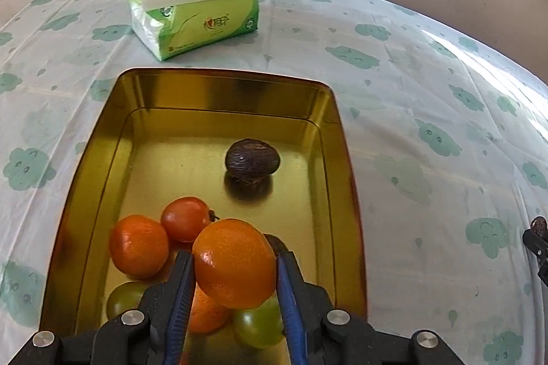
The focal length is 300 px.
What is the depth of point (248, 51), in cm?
32.6
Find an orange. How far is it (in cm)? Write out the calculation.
Position in the image: (235, 263)
Edges: (227, 218), (243, 309)
Size in pixels = √((243 − 227)² + (309 − 218)²) = 92 px
Actual size ≈ 3.6 cm
Depth = focal length × actual size ÷ size in pixels = 300 × 3.6 ÷ 92 = 11.7 cm
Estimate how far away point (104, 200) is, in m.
0.217
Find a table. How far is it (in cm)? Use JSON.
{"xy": [411, 124], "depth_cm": 28.6}
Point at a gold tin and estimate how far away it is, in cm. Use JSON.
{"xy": [342, 163], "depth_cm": 20.2}
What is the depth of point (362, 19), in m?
0.404
